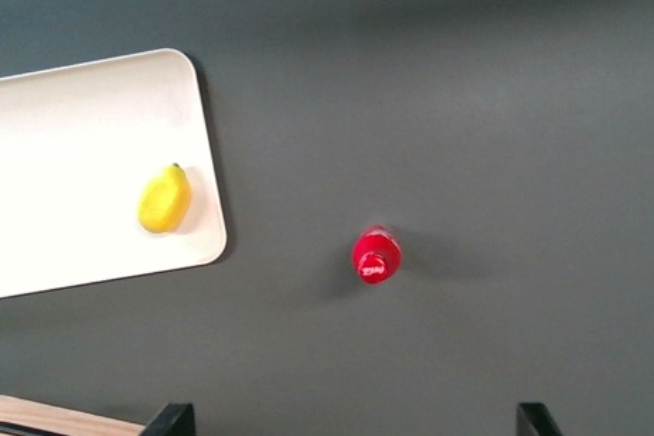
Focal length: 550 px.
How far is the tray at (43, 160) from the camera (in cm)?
68.1
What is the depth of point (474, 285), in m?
0.686
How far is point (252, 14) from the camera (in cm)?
66.4
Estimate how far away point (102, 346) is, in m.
0.691
